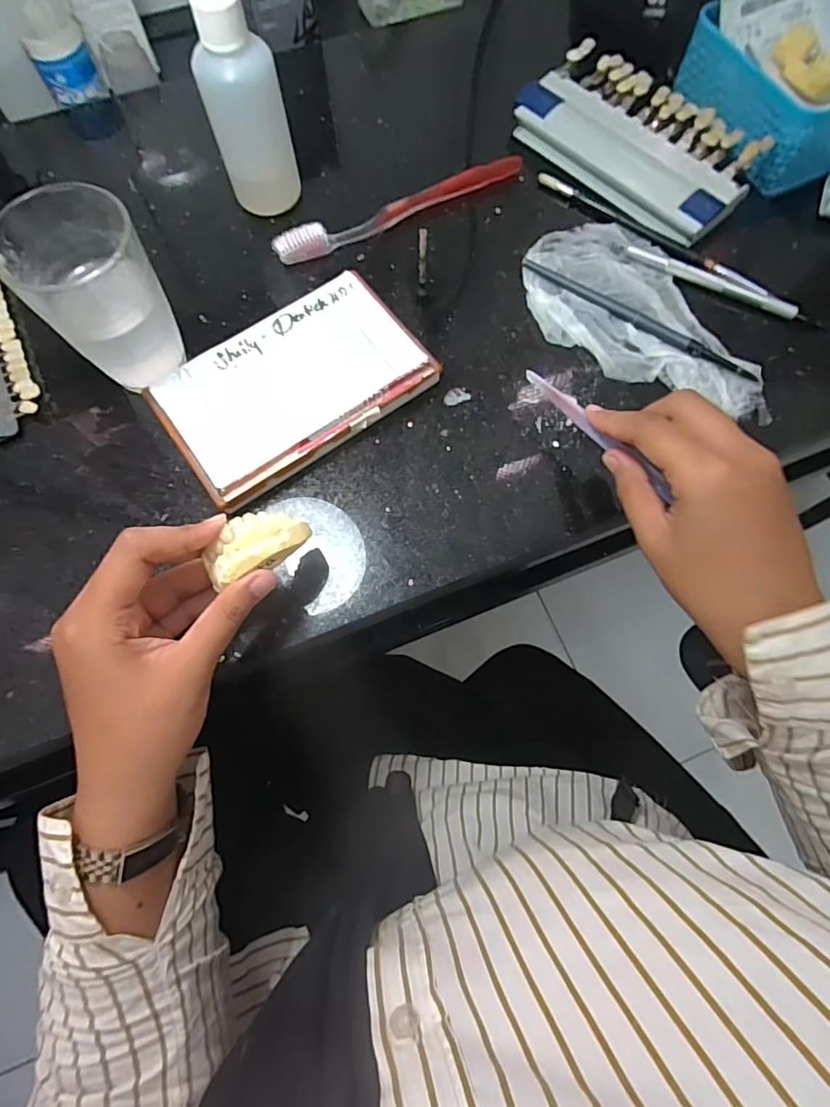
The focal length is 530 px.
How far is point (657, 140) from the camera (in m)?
0.367
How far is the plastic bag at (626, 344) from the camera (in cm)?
34.2
